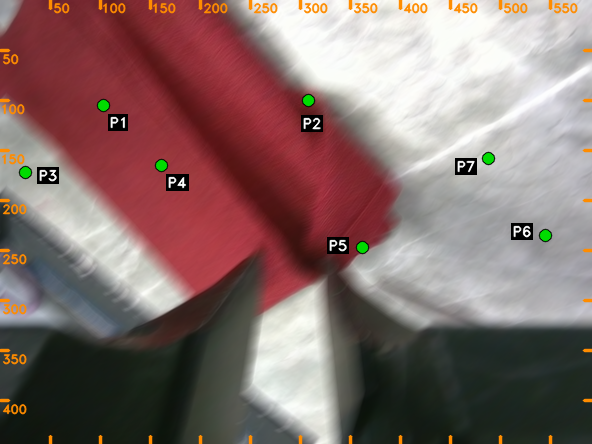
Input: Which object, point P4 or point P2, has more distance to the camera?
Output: point P4
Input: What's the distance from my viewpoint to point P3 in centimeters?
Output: approximately 32.6 cm
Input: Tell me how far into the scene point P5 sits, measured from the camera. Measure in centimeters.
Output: approximately 18.3 cm
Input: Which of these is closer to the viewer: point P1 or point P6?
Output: point P6
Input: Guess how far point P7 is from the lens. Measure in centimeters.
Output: approximately 16.0 cm
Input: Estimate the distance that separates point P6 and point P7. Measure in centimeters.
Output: approximately 4.4 cm
